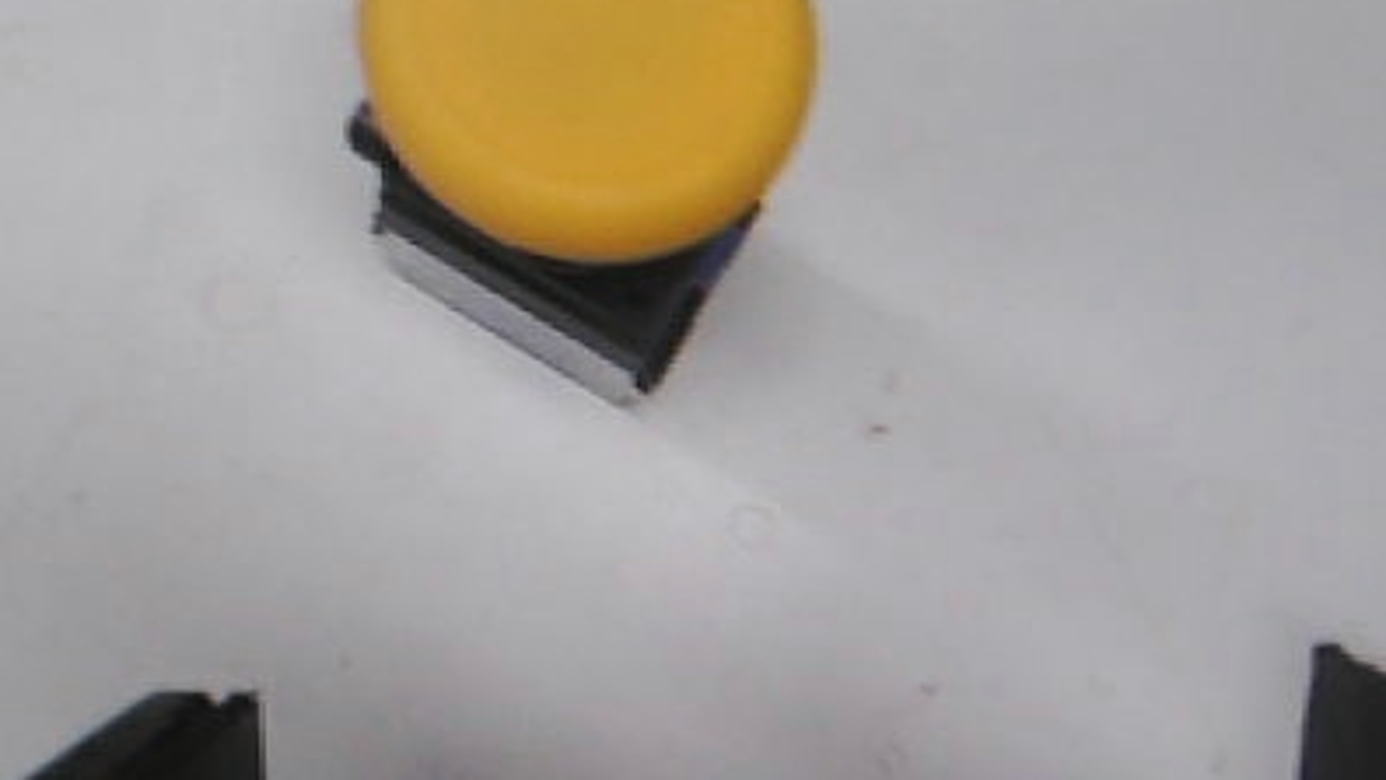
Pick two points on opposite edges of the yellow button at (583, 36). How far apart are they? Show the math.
Real size ≈ 3.8 cm
Endpoints: (362, 36), (813, 36)
Size in pixels = 813 - 362 = 451 px
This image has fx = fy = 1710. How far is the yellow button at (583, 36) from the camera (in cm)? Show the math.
Distance = focal length · real size / size in pixels = 1710 · 3.8 / 451 = 14.4 cm
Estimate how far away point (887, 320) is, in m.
0.222
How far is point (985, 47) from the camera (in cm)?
23.1
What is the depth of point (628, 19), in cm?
14.4
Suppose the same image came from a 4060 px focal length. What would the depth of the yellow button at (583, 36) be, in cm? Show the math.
Distance = focal length · real size / size in pixels = 4060 · 3.8 / 451 = 34.2 cm
